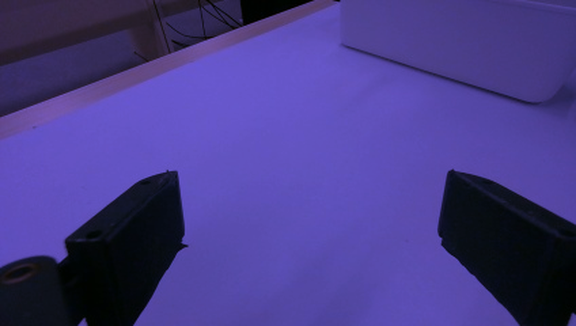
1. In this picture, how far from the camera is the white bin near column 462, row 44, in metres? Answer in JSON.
{"value_m": 0.319}
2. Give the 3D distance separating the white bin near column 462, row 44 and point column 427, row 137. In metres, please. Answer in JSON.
{"value_m": 0.123}
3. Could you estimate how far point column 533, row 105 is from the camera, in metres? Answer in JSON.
{"value_m": 0.319}
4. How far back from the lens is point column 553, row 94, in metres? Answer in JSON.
{"value_m": 0.301}
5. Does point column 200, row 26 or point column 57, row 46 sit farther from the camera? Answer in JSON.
{"value": "point column 200, row 26"}
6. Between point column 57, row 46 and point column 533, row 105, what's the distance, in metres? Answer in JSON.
{"value_m": 1.674}
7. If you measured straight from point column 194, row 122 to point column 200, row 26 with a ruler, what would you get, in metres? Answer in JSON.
{"value_m": 2.019}
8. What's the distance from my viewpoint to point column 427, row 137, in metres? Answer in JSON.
{"value_m": 0.288}
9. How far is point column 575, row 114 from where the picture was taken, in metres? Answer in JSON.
{"value_m": 0.306}
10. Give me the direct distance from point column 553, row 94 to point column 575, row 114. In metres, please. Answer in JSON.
{"value_m": 0.034}
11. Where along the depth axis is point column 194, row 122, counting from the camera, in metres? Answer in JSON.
{"value_m": 0.315}
